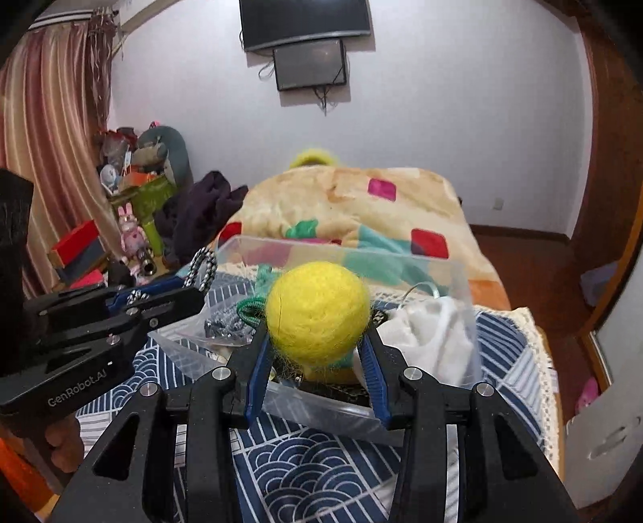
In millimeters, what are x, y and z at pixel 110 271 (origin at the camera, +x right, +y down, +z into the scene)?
(-664, 12, 609)

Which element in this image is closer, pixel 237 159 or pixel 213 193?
pixel 213 193

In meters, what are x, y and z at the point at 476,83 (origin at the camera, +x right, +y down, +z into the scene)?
(0.942, -1.070, 0.903)

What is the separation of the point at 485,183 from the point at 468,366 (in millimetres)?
1649

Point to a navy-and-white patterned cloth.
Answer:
(322,475)

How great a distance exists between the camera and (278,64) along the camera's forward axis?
102.4cm

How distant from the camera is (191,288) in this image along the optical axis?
135 millimetres

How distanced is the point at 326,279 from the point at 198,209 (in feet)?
2.294

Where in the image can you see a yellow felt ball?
(318, 308)

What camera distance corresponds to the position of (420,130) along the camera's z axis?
3.893 ft

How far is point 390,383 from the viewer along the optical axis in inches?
2.85

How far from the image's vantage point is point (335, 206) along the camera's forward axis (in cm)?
63.8

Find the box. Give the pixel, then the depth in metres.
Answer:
[402,258], 0.228 metres

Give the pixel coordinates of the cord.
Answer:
[203, 268]

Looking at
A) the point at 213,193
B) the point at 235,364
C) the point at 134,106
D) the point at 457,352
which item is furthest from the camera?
the point at 134,106

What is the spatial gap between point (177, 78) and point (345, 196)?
5.197 feet

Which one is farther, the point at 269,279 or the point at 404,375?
the point at 269,279

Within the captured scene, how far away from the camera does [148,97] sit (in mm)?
1217

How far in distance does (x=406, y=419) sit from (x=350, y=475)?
127mm

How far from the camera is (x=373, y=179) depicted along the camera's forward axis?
70.4cm

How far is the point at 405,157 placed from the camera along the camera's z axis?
130.3 centimetres
